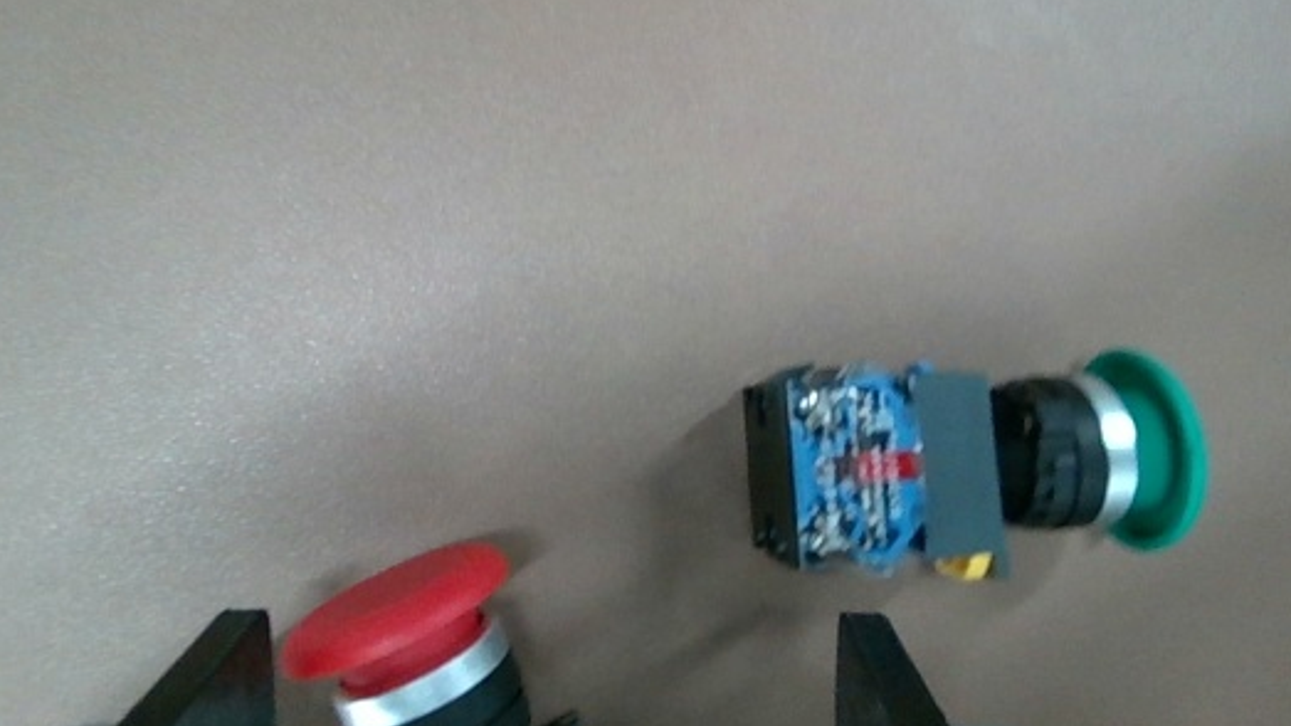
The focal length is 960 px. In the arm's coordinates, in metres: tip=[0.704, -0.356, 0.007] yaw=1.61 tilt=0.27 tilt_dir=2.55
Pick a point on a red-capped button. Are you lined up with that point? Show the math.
Red-capped button: pixel (410, 618)
Spot straight below the gripper: (548, 612)
Offset right in the image ≈ -0.024 m
Offset up in the image ≈ 0.006 m
Image right, in the arm's axes = (cos(yaw), sin(yaw)) = (cos(1.61), sin(1.61)) = (-0.039, 0.999)
Image up, in the arm's axes = (-sin(yaw), cos(yaw)) = (-0.999, -0.039)
Move = offset right * image right + offset up * image up = -0.024 * (-0.039, 0.999) + 0.006 * (-0.999, -0.039) = (-0.005, -0.024) m
New position = tip + move = (0.704, -0.356) + (-0.005, -0.024) = (0.699, -0.380) m
Length of the move = sqrt((-0.005)^2 + (-0.024)^2) = 0.025 m
Lined up (within 0.02 m)? 0.025 >= 0.02, so no
